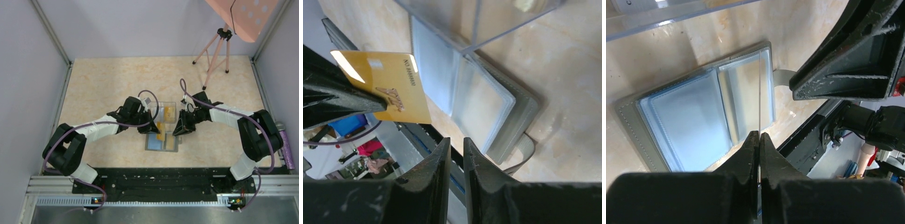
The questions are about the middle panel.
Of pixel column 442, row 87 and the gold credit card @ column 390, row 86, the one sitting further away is pixel column 442, row 87.
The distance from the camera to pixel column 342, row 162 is 113.2in.
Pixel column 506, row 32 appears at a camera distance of 5.0in.
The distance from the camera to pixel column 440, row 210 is 3.2in.
